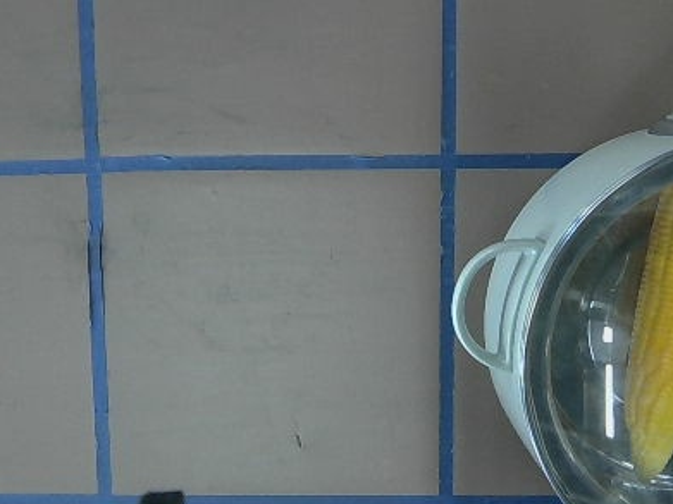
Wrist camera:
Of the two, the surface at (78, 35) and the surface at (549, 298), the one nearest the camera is the surface at (549, 298).
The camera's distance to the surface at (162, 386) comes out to 56cm.
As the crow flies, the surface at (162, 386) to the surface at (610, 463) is 30cm.
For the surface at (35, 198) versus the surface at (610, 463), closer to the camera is the surface at (610, 463).
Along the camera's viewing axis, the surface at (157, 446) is 57cm out.
